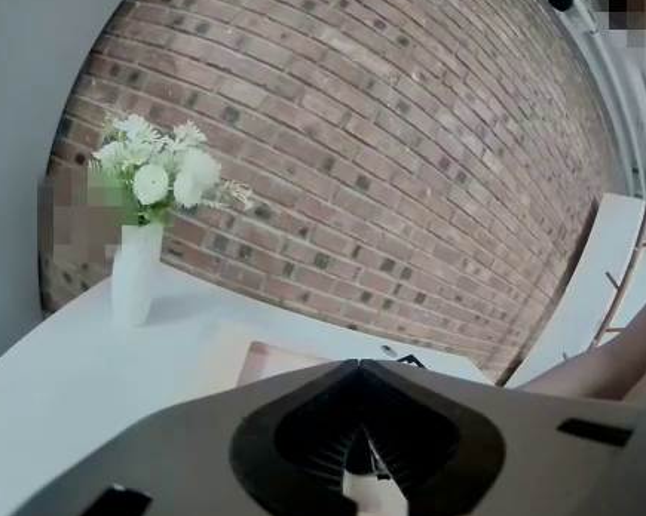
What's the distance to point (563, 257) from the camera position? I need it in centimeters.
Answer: It's 81.9 centimeters away.
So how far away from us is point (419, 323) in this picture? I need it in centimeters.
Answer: Approximately 75.0 centimeters.
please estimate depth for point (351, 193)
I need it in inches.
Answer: Somewhere near 22.3 inches.
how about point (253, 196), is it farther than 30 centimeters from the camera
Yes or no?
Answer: Yes
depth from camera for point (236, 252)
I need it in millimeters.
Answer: It's 574 millimeters away.
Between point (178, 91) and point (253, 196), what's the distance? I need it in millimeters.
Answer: Roughly 325 millimeters in a straight line.
